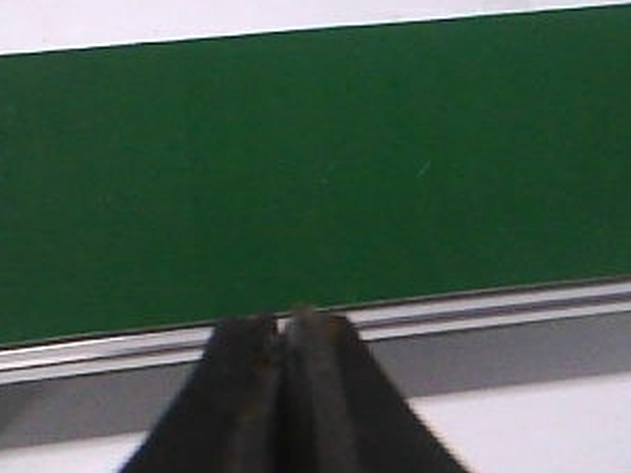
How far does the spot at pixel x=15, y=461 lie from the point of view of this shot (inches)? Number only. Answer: 15.7
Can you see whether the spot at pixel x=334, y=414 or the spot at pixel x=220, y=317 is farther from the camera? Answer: spot at pixel x=220, y=317
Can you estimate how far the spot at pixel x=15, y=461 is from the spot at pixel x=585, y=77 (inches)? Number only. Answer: 11.0
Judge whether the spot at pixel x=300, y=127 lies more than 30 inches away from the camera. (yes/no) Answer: No
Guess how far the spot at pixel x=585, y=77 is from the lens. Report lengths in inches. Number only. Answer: 17.6
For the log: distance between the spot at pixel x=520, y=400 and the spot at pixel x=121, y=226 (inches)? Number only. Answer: 6.9
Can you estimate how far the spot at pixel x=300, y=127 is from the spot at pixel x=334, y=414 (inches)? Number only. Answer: 13.1
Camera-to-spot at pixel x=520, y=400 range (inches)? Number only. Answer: 16.9
